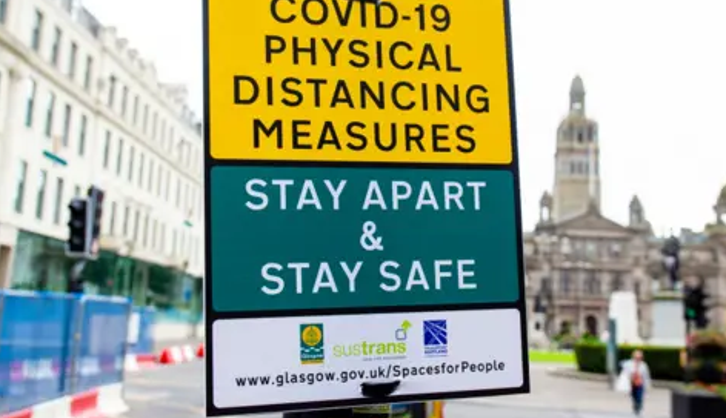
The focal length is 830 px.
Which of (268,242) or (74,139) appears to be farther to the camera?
(74,139)

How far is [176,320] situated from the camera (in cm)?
5484

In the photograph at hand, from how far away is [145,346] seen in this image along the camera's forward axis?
3368cm

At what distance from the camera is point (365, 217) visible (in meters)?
2.33

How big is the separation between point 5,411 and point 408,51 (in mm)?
11240

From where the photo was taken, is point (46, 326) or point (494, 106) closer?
point (494, 106)

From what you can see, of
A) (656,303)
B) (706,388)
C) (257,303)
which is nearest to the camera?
(257,303)

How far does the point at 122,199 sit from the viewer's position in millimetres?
44191

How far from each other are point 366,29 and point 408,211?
0.56 metres

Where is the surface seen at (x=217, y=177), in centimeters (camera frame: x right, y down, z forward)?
(-39, -9, 226)

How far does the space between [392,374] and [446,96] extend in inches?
32.8

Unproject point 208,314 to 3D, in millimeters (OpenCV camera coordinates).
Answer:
(-401, 274, 2183)

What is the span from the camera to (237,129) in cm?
229

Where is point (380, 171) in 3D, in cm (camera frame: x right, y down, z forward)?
(5, -11, 237)

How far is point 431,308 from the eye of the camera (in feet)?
7.64

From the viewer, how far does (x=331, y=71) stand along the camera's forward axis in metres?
2.39

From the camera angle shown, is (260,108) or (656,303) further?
(656,303)

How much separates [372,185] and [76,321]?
13829 mm

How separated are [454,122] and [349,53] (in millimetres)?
371

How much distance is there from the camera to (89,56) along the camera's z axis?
39.2m

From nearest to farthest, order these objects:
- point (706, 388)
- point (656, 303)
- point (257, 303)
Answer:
point (257, 303) < point (706, 388) < point (656, 303)

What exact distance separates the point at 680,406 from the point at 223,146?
8.85 m

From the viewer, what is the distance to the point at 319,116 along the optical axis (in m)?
2.35
